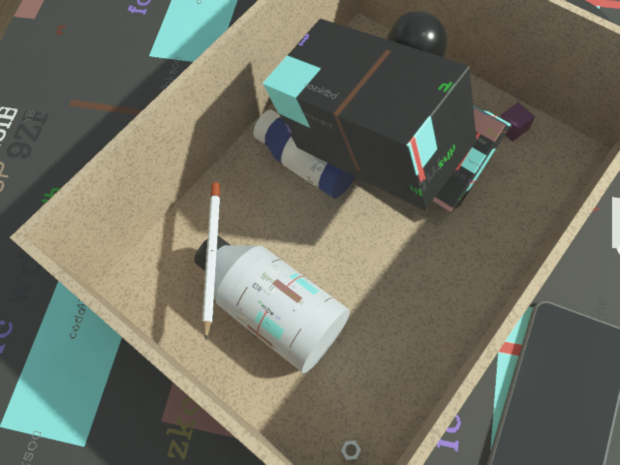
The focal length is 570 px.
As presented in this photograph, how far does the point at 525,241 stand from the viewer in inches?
19.16

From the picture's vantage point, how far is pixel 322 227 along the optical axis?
19.86 inches

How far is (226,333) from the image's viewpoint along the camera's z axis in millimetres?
471

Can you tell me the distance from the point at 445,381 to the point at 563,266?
0.14m

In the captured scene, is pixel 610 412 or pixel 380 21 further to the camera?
pixel 380 21

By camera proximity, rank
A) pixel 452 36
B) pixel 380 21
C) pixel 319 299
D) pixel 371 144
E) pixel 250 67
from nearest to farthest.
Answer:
pixel 371 144 < pixel 319 299 < pixel 250 67 < pixel 452 36 < pixel 380 21

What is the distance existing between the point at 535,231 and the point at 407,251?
0.368 feet

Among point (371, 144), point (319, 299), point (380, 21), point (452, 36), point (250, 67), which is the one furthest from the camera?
point (380, 21)

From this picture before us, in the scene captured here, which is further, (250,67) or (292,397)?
(250,67)

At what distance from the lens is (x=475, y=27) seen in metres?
0.51

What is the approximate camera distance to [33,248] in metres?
0.38

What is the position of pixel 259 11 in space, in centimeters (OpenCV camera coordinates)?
(-4.1, -17.9, 45.9)

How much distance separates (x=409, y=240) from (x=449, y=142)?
123 millimetres

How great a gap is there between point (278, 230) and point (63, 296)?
0.647 feet

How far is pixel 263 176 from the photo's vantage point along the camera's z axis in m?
0.53

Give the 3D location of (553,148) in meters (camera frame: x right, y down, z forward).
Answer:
(0.224, -0.077, 0.522)

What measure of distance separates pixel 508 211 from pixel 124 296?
343mm

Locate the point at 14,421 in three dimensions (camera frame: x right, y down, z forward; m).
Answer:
(-0.238, 0.152, 0.456)

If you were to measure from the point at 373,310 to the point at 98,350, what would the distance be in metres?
0.23

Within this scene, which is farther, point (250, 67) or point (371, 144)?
point (250, 67)

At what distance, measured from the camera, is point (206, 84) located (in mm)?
458

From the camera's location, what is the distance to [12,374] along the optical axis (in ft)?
1.55

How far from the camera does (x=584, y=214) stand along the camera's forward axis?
0.37m
